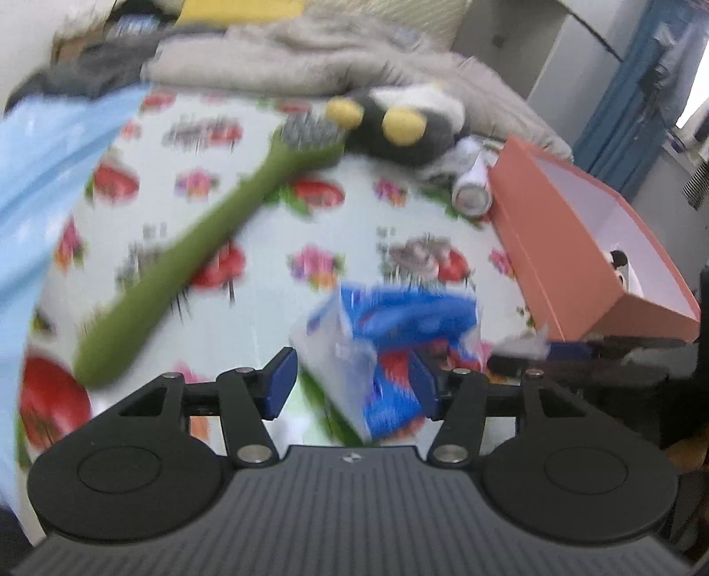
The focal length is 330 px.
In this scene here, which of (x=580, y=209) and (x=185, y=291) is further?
(x=580, y=209)

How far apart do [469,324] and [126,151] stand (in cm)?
44.7

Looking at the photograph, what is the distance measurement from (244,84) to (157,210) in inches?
15.30

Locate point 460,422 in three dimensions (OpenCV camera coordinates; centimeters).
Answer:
(2.6, 3.5, 7.2)

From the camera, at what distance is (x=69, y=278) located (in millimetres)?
192

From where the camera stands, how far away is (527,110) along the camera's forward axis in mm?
1007

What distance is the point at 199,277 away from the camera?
26.5 cm

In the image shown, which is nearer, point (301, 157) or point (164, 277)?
point (164, 277)

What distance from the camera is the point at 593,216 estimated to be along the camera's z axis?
1.776 feet

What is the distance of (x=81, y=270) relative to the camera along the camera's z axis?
0.681 feet

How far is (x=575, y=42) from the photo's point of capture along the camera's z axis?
4.356 feet

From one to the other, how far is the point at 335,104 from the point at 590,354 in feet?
1.457

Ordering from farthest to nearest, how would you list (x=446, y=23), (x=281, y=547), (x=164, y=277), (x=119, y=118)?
(x=446, y=23) > (x=119, y=118) > (x=164, y=277) > (x=281, y=547)

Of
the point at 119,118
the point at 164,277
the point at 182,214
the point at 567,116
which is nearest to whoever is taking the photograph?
the point at 164,277

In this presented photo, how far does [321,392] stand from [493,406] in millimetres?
157

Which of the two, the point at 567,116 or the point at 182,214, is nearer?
the point at 182,214

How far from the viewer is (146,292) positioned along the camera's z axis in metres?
0.212

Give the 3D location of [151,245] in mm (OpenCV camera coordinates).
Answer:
(-192, -31, 272)

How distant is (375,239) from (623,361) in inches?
10.92

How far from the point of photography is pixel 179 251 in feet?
0.810

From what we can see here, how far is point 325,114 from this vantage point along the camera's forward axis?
0.452 meters

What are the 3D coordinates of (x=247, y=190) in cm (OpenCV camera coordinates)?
(-11.1, -9.1, 32.7)

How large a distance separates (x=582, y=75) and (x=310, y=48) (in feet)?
6.717
